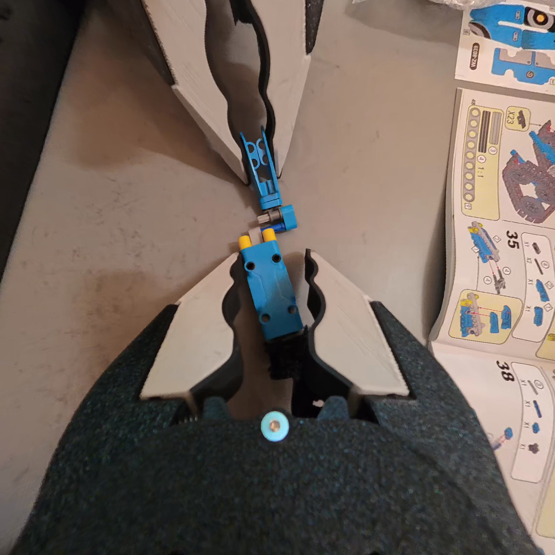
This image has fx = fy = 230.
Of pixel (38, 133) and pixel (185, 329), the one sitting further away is pixel (38, 133).
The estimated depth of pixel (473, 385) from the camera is 14 cm.
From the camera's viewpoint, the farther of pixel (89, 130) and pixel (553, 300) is pixel (89, 130).
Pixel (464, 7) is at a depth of 16 cm.
